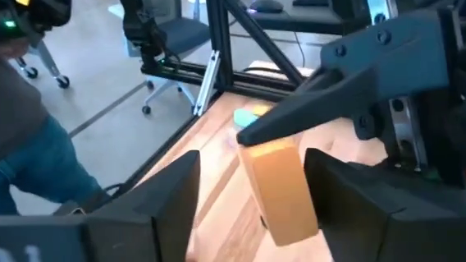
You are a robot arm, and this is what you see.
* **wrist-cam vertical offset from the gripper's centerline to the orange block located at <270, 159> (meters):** up by 0.013
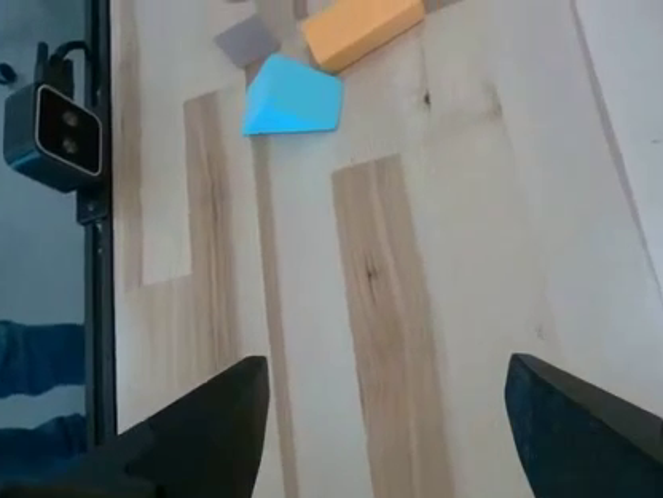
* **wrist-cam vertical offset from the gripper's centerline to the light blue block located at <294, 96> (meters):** up by 0.056
